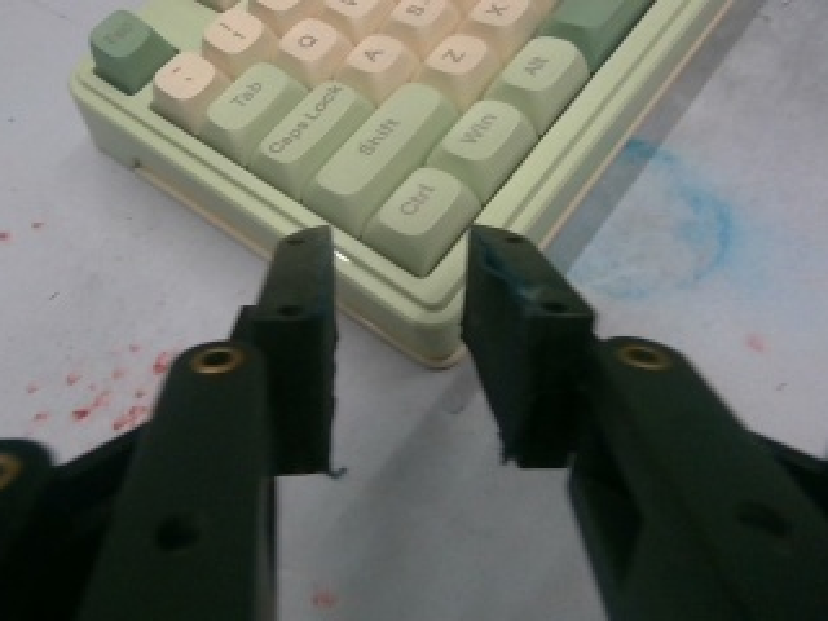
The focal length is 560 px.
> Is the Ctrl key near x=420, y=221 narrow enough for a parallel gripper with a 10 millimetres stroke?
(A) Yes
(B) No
B
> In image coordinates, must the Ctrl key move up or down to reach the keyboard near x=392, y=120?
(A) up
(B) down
A
